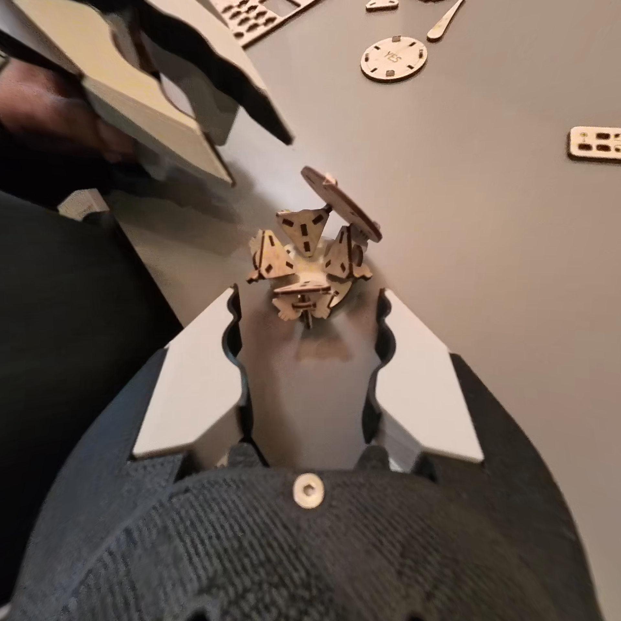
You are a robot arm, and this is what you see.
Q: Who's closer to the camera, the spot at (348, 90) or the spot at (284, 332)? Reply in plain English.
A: It looks like the spot at (284, 332) is nearer.
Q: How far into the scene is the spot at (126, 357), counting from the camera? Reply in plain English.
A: 15 cm or so.
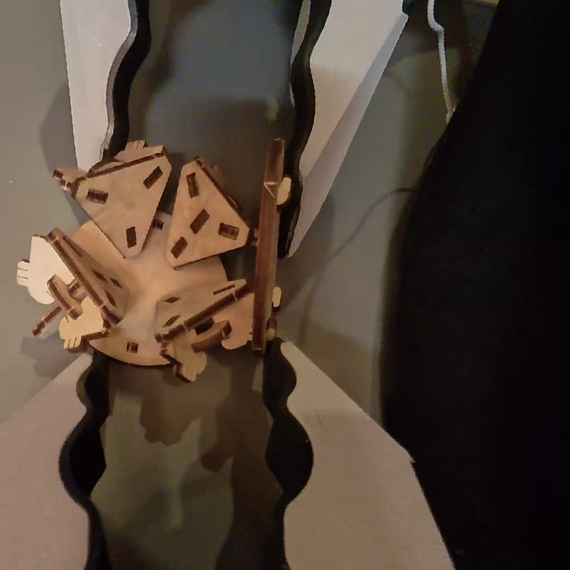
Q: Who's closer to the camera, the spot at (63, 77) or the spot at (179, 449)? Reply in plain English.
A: It looks like the spot at (179, 449) is nearer.
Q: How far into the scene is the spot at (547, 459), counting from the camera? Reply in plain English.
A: 13 cm or so.
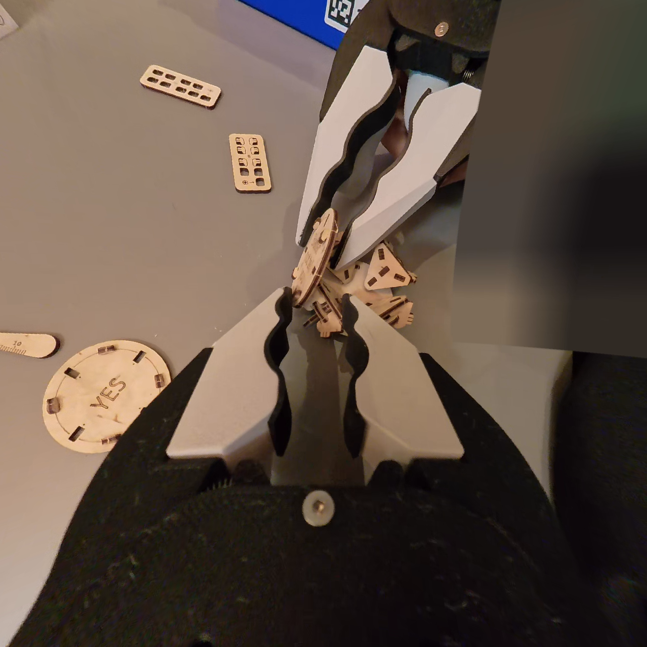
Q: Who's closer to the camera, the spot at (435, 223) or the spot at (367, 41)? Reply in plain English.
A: It looks like the spot at (367, 41) is nearer.
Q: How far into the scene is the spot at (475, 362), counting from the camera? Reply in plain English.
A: 18 cm or so.
